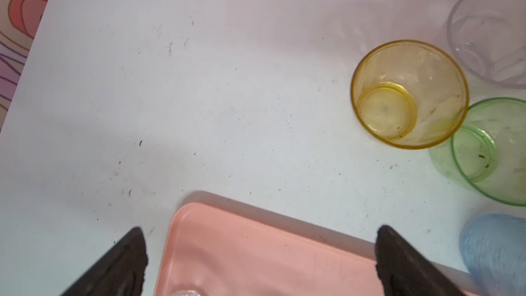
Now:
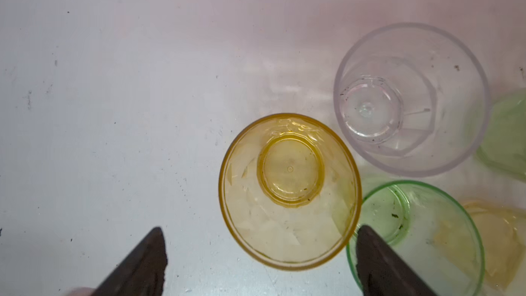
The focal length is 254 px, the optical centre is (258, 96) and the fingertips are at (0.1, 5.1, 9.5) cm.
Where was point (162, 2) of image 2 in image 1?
out of view
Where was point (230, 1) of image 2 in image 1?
out of view
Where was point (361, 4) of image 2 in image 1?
out of view
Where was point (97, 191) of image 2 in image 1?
[218, 119]
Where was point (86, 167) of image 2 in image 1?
[210, 100]
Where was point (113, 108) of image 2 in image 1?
[235, 59]
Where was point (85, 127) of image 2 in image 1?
[211, 71]
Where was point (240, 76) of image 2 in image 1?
[341, 39]
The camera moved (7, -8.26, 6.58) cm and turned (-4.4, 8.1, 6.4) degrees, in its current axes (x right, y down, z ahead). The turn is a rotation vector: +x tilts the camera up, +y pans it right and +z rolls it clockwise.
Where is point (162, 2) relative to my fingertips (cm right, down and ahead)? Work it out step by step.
Same point in image 1: out of view, so can't triangulate
Depth by eye ≈ 28.6 cm
Right of the camera ≈ -10.8 cm
Down from the camera ≈ -9.8 cm
Offset = (right, down, depth) − fingertips = (-10.8, -9.8, 28.6) − (0.1, 5.1, 9.5) = (-10.9, -14.9, 19.1) cm
Would the fingertips close on that exact spot? no
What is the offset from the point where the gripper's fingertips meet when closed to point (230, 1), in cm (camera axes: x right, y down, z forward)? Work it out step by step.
Same point in image 1: out of view, so can't triangulate
Depth by eye ≈ 27.3 cm
Right of the camera ≈ -3.0 cm
Down from the camera ≈ -9.5 cm
Offset = (right, down, depth) − fingertips = (-3.0, -9.5, 27.3) − (0.1, 5.1, 9.5) = (-3.1, -14.6, 17.8) cm
Would the fingertips close on that exact spot? no
